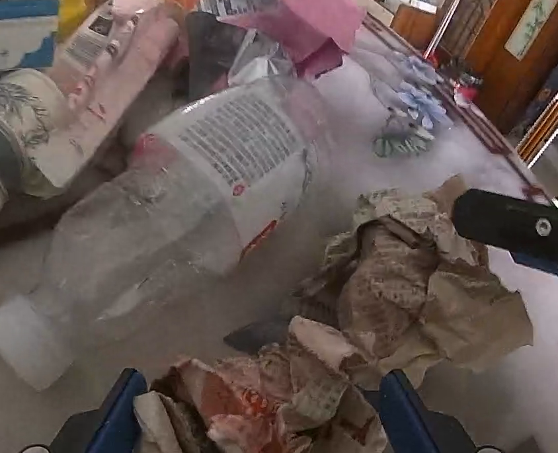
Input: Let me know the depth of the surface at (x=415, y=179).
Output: 26.5 cm
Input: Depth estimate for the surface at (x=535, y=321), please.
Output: 21.3 cm
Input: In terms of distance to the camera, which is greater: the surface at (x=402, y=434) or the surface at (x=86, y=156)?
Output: the surface at (x=86, y=156)
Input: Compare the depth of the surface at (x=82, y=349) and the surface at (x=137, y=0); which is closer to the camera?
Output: the surface at (x=82, y=349)
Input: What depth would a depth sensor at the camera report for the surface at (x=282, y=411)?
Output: 10.1 cm
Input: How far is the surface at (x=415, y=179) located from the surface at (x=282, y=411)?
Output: 20.5 cm
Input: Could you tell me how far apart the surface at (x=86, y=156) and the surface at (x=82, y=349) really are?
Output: 8.9 cm
